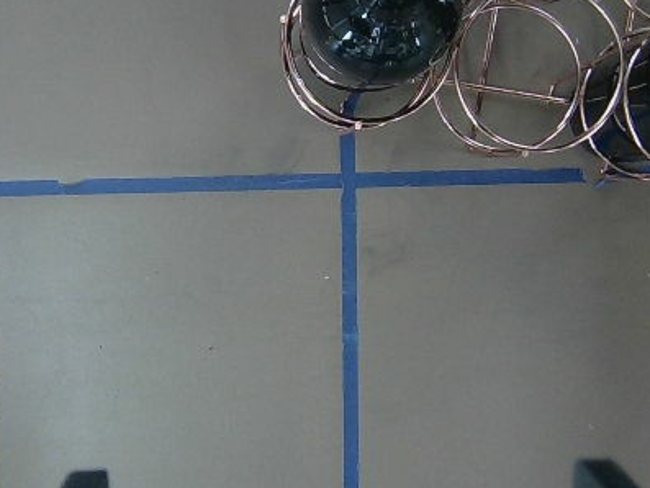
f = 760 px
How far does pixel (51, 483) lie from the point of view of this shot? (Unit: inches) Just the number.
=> 20.0
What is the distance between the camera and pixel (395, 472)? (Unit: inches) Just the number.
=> 20.4
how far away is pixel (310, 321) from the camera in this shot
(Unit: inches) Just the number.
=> 19.8
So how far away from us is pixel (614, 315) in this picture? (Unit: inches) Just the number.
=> 20.2
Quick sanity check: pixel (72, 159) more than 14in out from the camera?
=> Yep
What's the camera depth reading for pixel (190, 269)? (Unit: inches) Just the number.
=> 19.5
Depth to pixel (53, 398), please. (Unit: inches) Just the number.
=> 19.7
